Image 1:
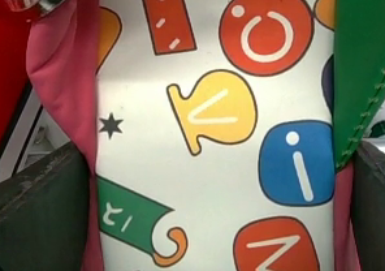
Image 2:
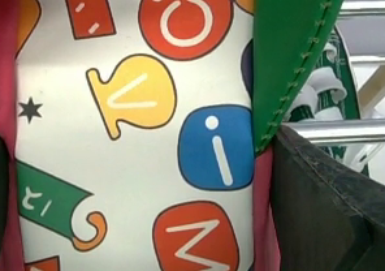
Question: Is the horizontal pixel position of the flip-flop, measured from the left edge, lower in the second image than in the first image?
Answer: yes

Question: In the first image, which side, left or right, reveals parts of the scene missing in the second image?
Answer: left

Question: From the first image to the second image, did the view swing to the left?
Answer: no

